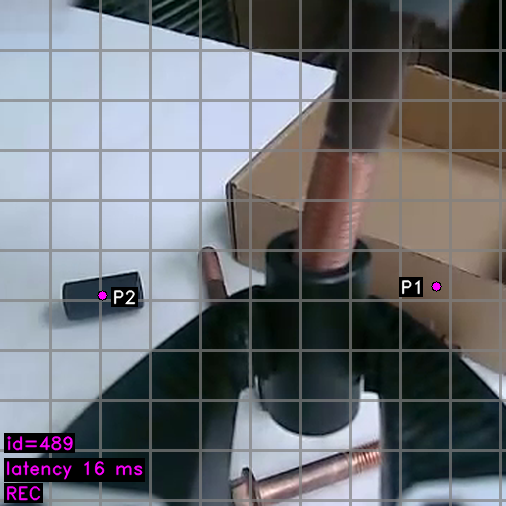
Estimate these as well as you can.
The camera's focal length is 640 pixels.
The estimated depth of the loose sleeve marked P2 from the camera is 12 inches.
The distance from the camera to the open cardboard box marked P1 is 11 inches.
